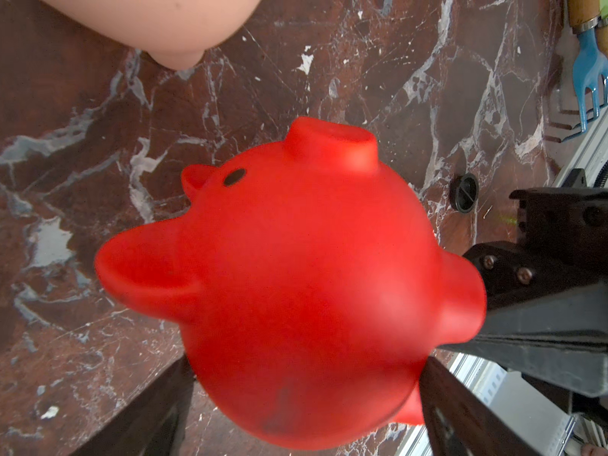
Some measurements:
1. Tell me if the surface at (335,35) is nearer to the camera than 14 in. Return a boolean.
True
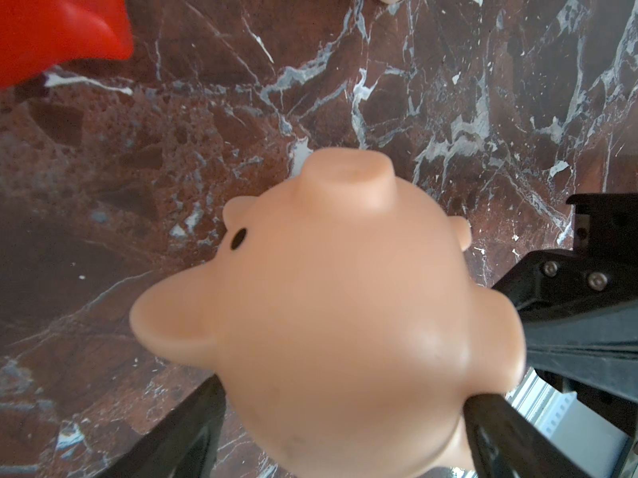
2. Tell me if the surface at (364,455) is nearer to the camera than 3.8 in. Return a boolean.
True
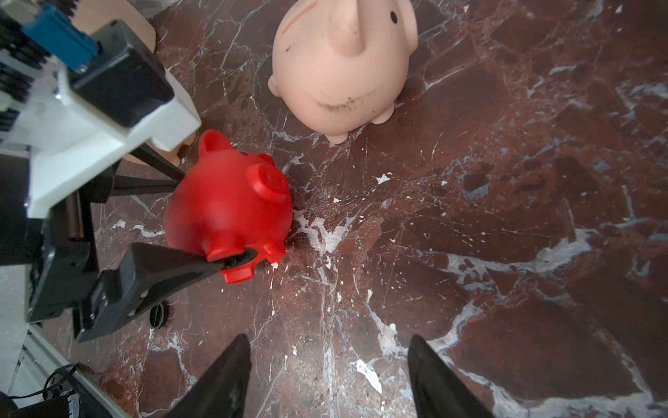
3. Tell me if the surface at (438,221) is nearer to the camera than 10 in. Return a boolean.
True
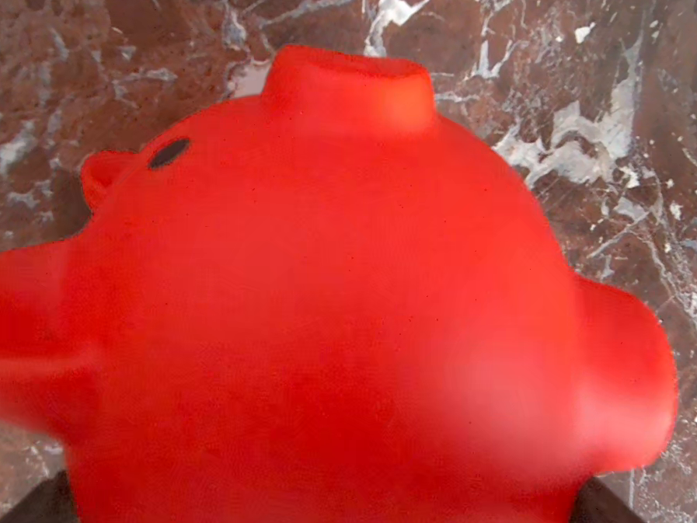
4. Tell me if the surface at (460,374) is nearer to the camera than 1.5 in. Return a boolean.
False
